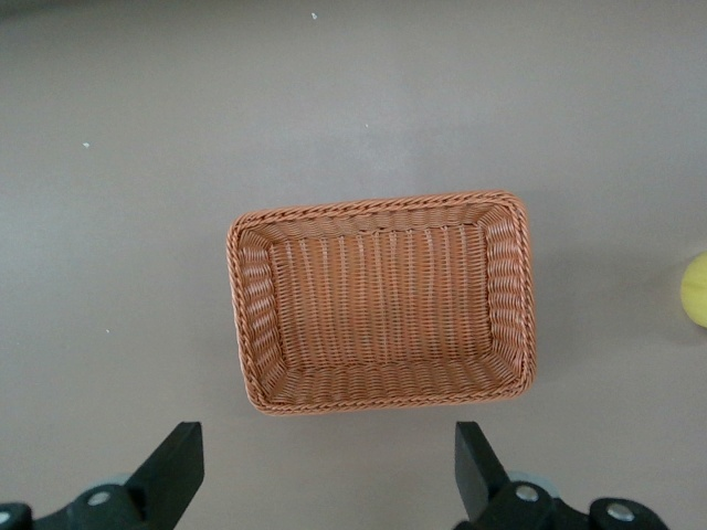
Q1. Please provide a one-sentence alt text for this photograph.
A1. An empty rectangular wicker basket rests between two dark gripper fingers and a yellow rounded object at the right edge.

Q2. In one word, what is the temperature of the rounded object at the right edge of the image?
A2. Indeterminable

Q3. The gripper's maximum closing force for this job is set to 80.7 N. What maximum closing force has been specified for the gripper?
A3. The maximum closing force is set to 80.7 N.

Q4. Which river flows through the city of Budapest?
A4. The Danube

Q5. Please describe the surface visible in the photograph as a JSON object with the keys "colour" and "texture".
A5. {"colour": "grey", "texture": "smooth"}

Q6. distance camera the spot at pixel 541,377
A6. The camera is 55.4 centimetres from the spot at pixel 541,377.

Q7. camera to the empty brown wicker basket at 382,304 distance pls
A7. About 54.7 centimetres.

